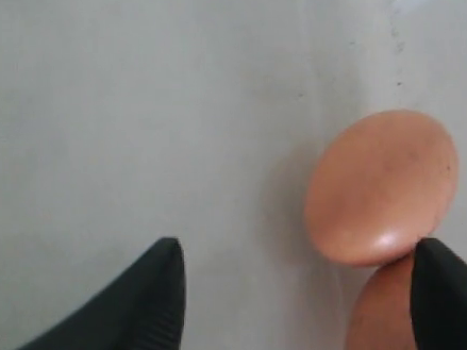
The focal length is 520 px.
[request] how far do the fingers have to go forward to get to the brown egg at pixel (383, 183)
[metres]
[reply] 0.029 m
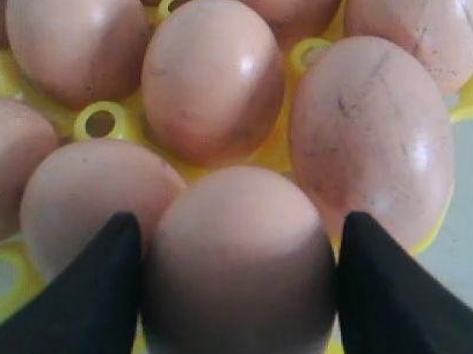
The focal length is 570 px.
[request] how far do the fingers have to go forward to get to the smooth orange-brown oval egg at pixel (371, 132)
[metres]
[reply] 0.022 m
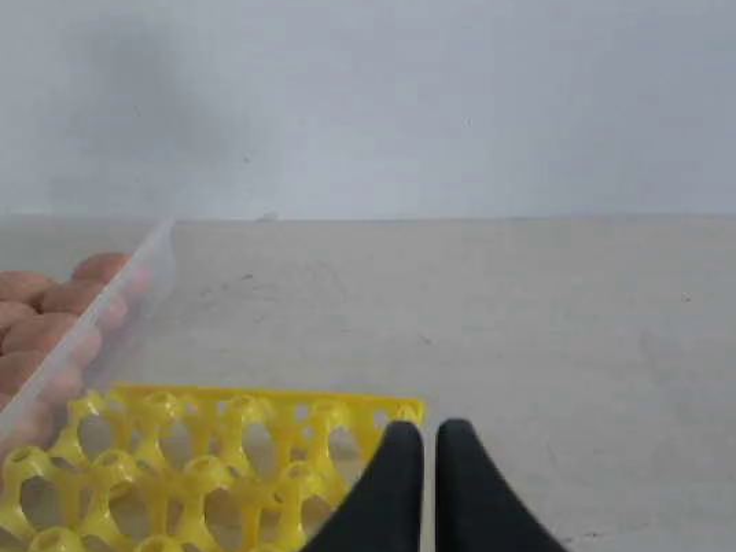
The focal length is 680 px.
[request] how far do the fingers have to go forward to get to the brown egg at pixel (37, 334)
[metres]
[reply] 0.306 m
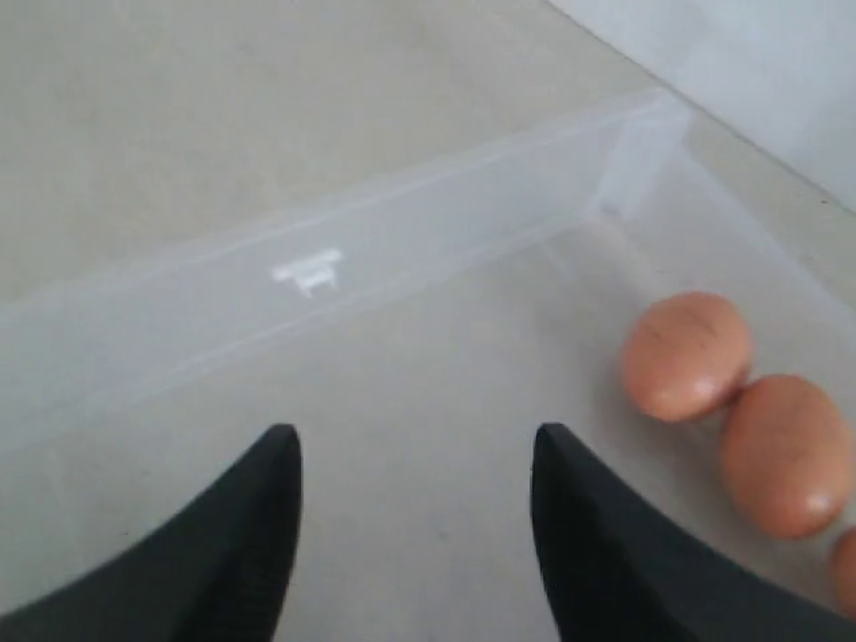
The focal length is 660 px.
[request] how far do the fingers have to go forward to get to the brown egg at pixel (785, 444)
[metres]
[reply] 0.090 m
